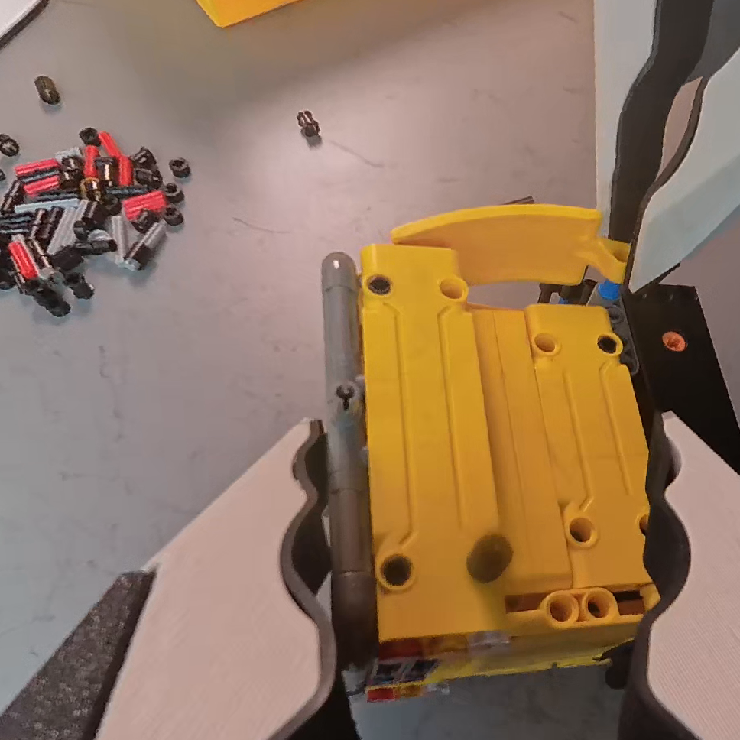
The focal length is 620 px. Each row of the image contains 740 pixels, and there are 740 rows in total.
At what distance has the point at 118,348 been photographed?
261mm

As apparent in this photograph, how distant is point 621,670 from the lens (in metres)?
0.16

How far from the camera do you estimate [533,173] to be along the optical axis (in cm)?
28.7

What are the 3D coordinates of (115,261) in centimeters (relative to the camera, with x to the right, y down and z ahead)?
(-9.2, -3.6, 27.9)

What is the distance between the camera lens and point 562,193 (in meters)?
0.28

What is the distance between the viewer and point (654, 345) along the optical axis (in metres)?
0.15

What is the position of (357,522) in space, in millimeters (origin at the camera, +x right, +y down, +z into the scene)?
(-1, 29, 113)

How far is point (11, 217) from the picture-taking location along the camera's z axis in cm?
29.3

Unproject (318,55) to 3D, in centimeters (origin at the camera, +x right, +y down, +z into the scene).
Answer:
(-1.6, -14.2, 33.6)

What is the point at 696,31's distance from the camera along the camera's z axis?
0.13 metres

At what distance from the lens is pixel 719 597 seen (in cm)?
7.2

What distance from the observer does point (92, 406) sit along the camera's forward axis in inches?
9.82
